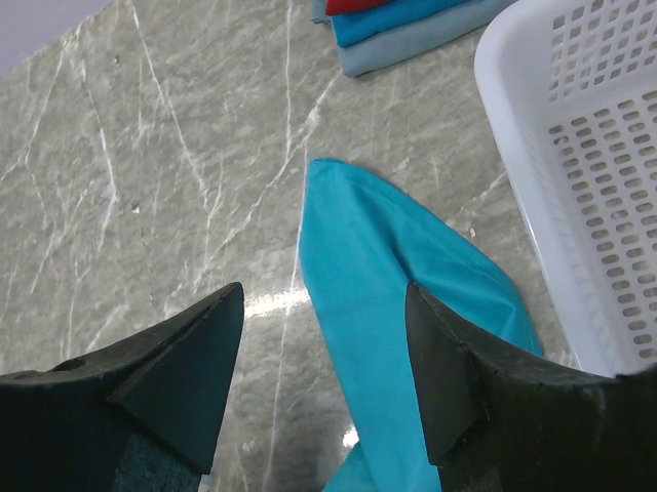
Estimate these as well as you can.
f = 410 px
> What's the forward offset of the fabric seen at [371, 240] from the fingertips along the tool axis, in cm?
Around 13.9 cm forward.
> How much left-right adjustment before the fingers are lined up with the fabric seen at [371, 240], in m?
Just about 0.033 m right.
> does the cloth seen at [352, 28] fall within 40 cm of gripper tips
yep
